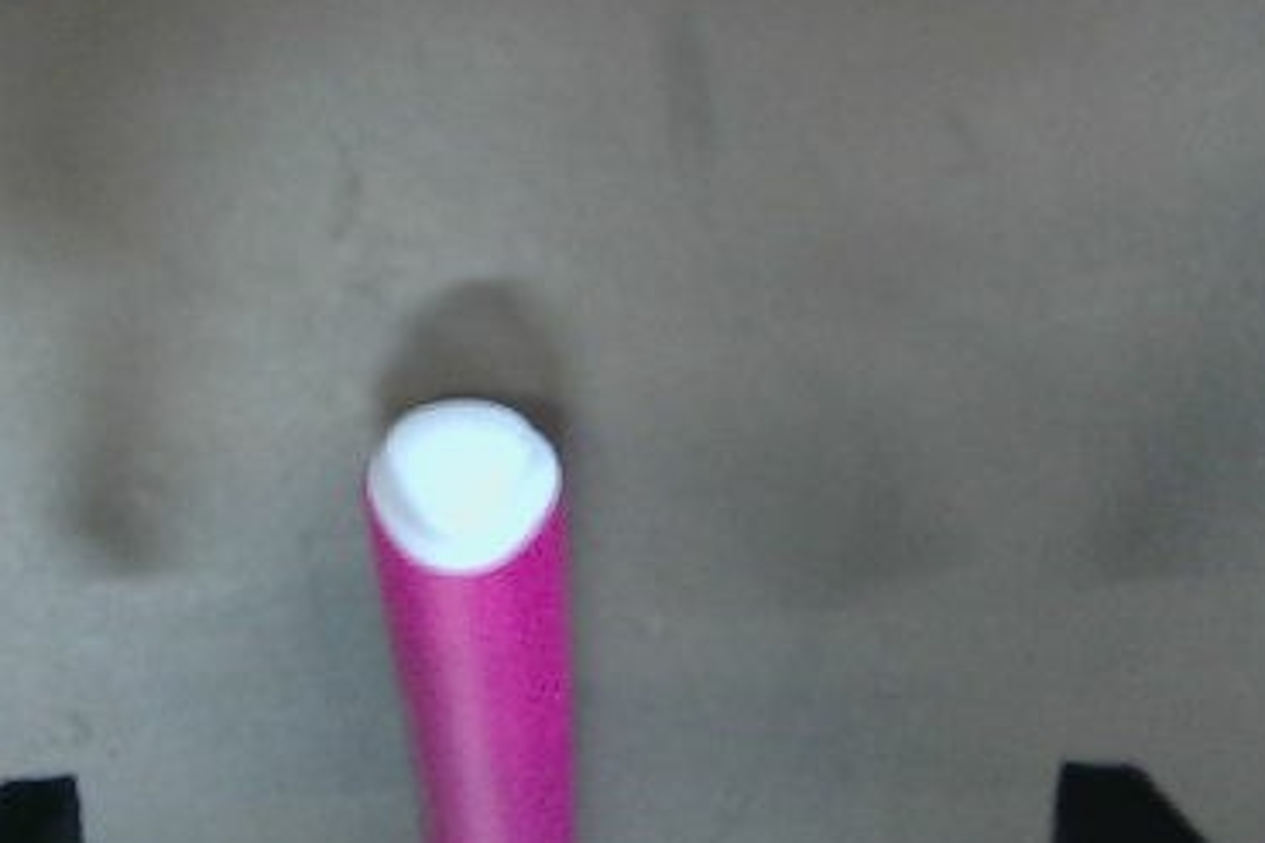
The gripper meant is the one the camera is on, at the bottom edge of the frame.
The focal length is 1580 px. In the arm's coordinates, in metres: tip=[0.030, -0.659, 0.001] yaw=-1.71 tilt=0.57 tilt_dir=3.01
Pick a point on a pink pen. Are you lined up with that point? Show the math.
Pink pen: pixel (461, 481)
Spot straight below the gripper: (562, 818)
Offset right in the picture ≈ -0.011 m
Offset up in the picture ≈ 0.054 m
Picture right, in the arm's axes = (cos(yaw), sin(yaw)) = (cos(-1.71), sin(-1.71)) = (-0.139, -0.990)
Picture up, in the arm's axes = (-sin(yaw), cos(yaw)) = (0.990, -0.139)
Move = offset right × picture right + offset up × picture up = -0.011 × (-0.139, -0.990) + 0.054 × (0.990, -0.139) = (0.055, 0.003) m
New position = tip + move = (0.030, -0.659) + (0.055, 0.003) = (0.085, -0.656) m
Distance to move = √(0.055² + 0.003²) = 0.055 m
Lined up (within 0.02 m)? 0.055 ≥ 0.02, so no
